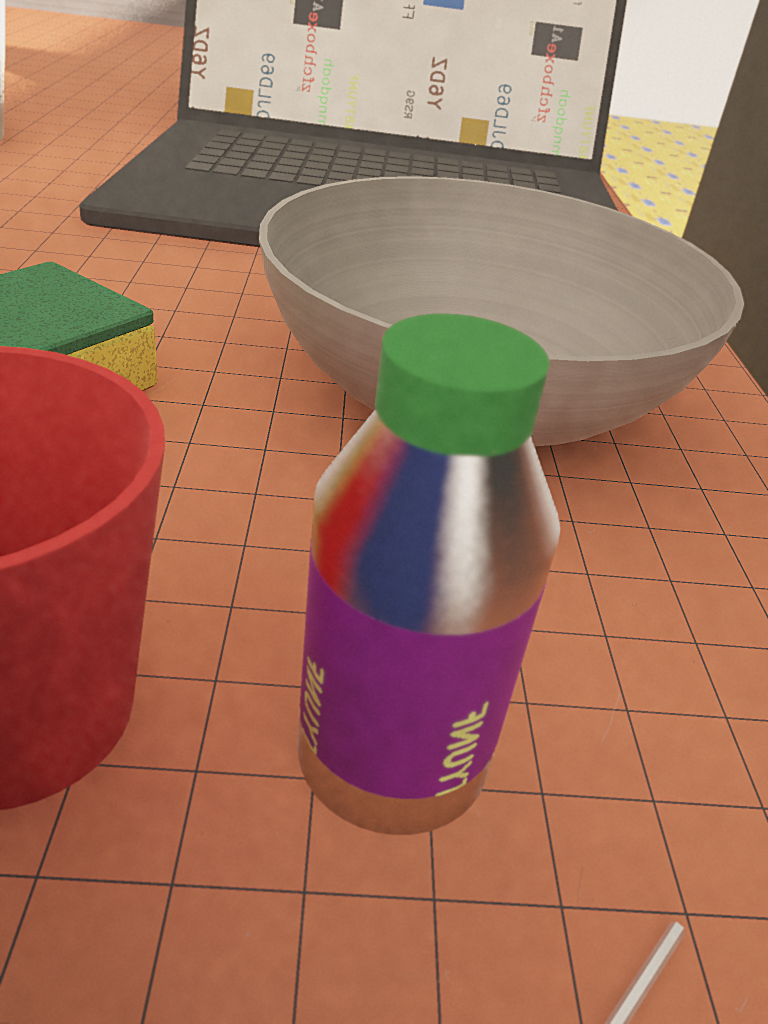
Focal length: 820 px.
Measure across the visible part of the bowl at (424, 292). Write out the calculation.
True span ~ 16.7 cm
Edge pixels: (262, 257), (714, 356)
Span in pixels = sqrt((714 - 262)**2 + (356 - 257)**2) = 463 px
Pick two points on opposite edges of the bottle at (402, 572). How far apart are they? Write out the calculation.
True span ~ 4.7 cm
Edge pixels: (309, 565), (545, 584)
Span in pixels = sqrt((545 - 309)**2 + (584 - 565)**2) = 237 px
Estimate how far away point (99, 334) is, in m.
0.311
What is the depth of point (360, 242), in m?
0.399
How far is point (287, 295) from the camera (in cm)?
29.4
